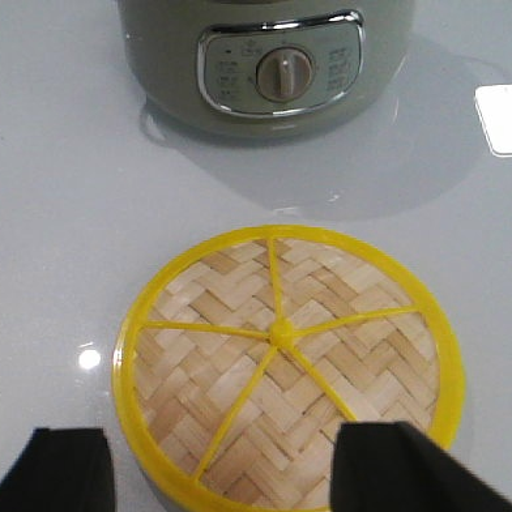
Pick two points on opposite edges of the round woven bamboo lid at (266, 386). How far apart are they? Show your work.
Actual size ≈ 21.8 cm
Endpoints: (151, 478), (410, 273)
Apparent size = √((410 − 151)² + (478 − 273)²) = 330 px
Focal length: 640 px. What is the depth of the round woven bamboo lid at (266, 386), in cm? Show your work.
Distance from the camera = focal length × actual size / apparent size = 640 × 21.8 / 330 = 42.3 cm
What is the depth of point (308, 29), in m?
0.442
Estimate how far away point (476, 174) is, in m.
0.511
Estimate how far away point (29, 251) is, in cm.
50.4
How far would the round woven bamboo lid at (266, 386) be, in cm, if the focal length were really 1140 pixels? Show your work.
Distance from the camera = focal length × actual size / apparent size = 1140 × 21.8 / 330 = 75.3 cm
